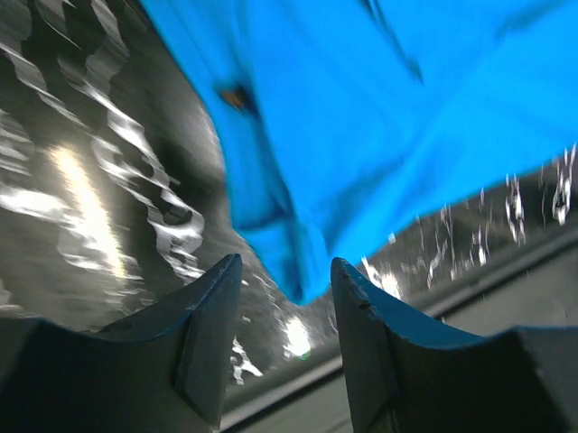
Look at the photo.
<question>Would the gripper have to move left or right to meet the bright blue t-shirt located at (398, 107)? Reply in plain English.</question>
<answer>Right, judging by the image.</answer>
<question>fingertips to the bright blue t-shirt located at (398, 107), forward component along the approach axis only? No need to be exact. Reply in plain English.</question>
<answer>13cm in the pointing direction.</answer>
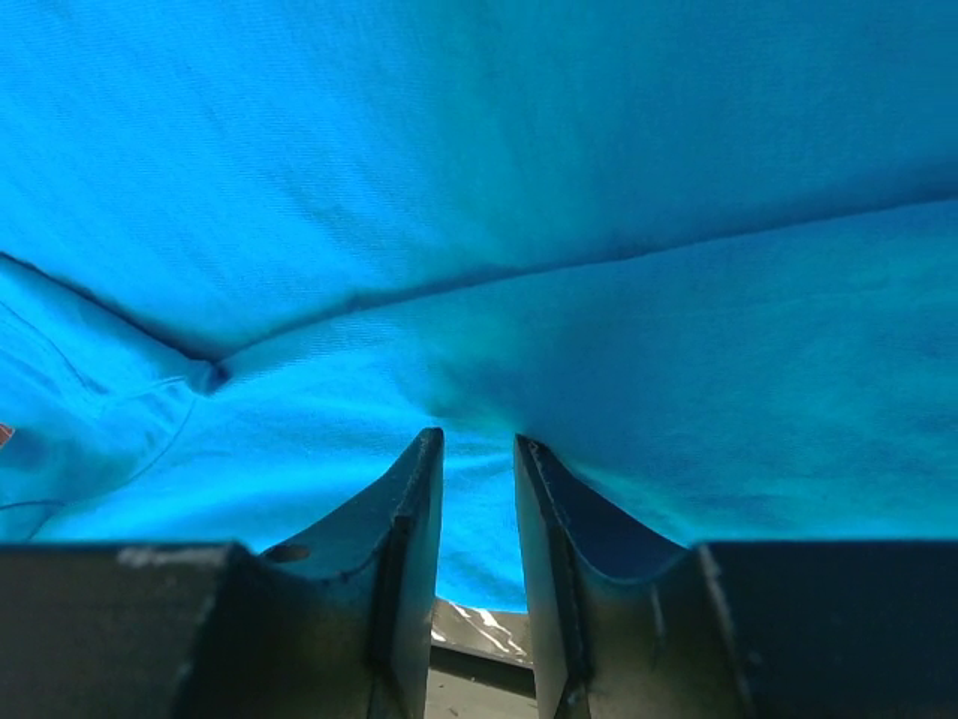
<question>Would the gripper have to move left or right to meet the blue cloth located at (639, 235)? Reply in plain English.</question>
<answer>Right, judging by the image.</answer>
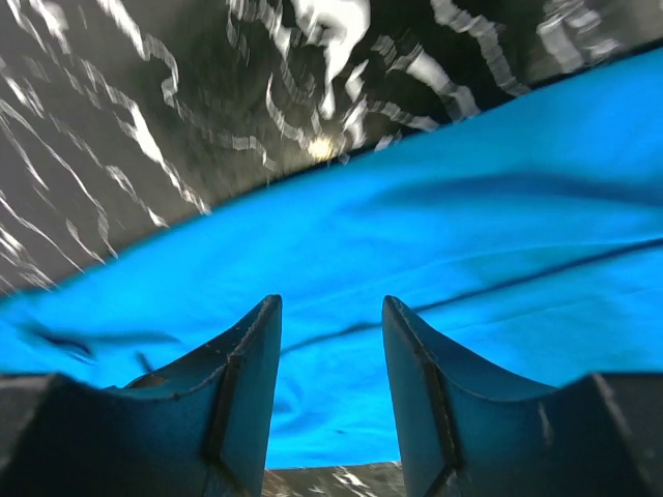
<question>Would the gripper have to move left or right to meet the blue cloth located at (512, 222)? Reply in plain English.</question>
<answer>Right, judging by the image.</answer>
